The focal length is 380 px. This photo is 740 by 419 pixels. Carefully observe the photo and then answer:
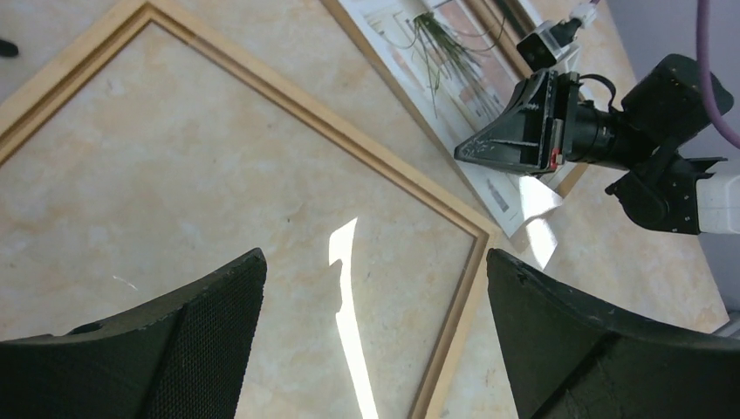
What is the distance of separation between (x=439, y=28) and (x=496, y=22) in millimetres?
108

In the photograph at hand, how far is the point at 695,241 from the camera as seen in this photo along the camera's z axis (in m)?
0.61

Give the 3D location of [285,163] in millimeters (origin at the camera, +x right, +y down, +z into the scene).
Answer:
(-89, -45, 369)

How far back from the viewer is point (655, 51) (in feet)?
2.20

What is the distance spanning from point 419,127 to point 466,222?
0.405 ft

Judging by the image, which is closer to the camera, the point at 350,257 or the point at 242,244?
the point at 242,244

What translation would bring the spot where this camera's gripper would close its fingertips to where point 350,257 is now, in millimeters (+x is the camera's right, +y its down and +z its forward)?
(-26, 29, 224)

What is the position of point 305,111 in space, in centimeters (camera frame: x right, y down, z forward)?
(-7.1, -9.8, 37.8)

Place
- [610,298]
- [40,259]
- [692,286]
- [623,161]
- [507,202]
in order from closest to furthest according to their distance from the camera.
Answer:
1. [40,259]
2. [623,161]
3. [507,202]
4. [610,298]
5. [692,286]

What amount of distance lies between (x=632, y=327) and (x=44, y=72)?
400mm

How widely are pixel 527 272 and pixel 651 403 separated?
5.4 centimetres

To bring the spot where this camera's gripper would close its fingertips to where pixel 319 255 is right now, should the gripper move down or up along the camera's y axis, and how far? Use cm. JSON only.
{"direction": "down", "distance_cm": 2.5}

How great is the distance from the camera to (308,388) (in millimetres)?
331

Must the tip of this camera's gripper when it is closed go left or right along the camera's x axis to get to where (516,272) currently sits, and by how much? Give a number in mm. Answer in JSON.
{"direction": "right", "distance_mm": 44}

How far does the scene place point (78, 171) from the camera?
11.77 inches

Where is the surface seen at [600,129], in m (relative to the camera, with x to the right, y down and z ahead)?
(0.222, -0.079, 0.369)

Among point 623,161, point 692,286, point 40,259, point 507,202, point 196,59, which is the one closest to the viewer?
point 40,259

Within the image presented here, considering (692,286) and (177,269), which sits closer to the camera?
(177,269)

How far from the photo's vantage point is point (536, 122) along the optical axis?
370 mm

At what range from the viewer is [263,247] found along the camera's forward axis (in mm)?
344

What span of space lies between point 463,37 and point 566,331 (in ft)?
1.62

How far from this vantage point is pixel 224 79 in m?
0.36

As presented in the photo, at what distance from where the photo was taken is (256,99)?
37.1 centimetres

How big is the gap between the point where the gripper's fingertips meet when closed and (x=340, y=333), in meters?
0.23

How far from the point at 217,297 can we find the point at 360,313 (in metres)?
0.28

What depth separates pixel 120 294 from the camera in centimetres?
29.2
